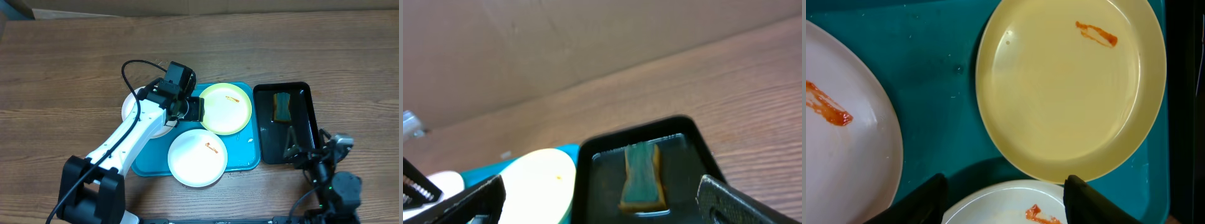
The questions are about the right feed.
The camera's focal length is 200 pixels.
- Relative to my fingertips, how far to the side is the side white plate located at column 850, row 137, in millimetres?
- 112 millimetres to the left
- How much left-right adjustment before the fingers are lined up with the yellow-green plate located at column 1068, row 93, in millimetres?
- 60 millimetres to the right
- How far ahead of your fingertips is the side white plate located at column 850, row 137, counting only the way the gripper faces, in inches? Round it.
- 2 inches
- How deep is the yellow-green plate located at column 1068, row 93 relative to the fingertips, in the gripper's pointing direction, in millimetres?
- 111 millimetres
